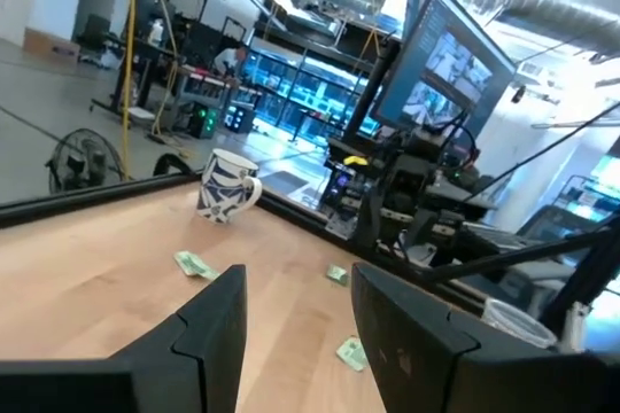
Estimate how far from the lens the mug is.

Around 60.2 cm

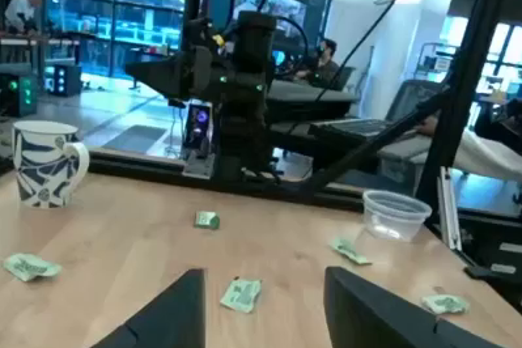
Estimate how far from the lens the mug is.

Around 55.0 cm

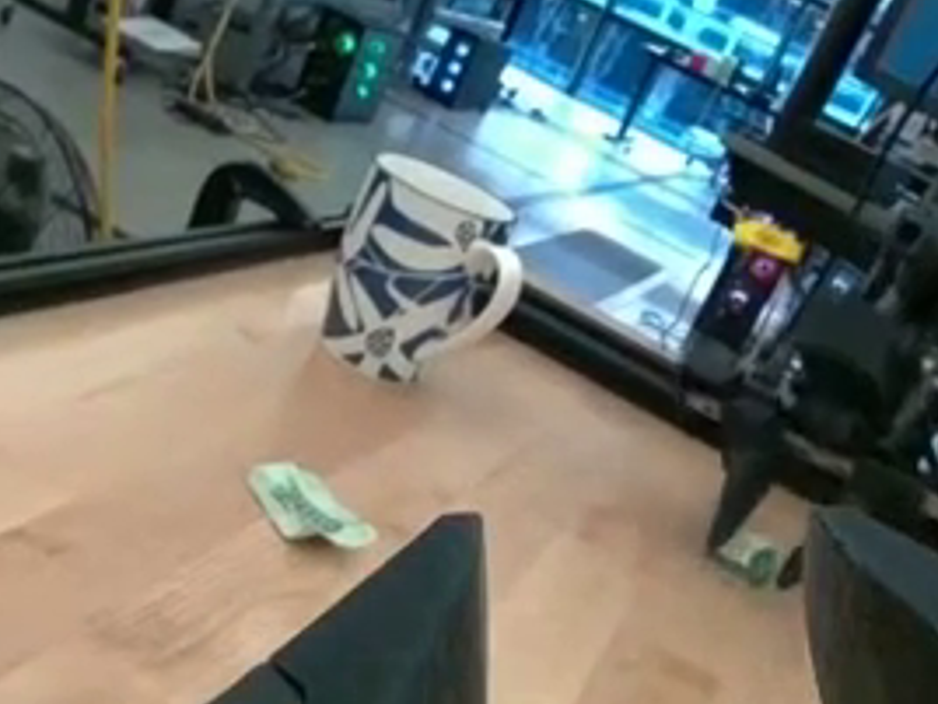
Estimate how far from the lens the mug is.

Around 60.0 cm

